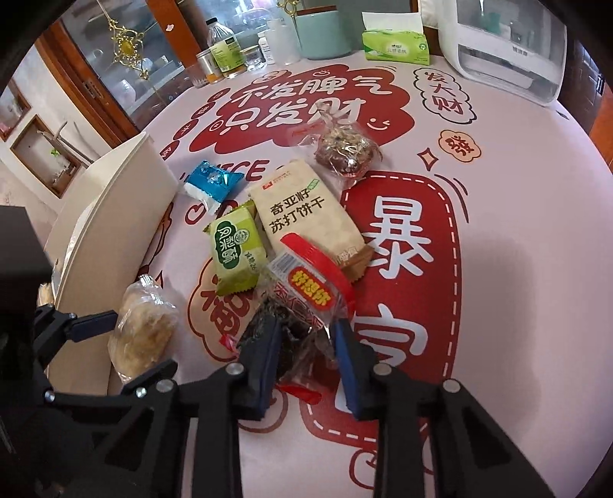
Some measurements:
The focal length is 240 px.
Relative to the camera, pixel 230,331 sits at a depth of 15.9 cm.
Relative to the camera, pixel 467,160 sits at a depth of 17.3 cm.
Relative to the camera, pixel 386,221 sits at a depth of 16.6 cm.
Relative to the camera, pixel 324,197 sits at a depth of 17.0 cm.
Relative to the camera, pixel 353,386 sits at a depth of 7.3 cm.
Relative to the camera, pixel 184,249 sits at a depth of 20.5 cm.
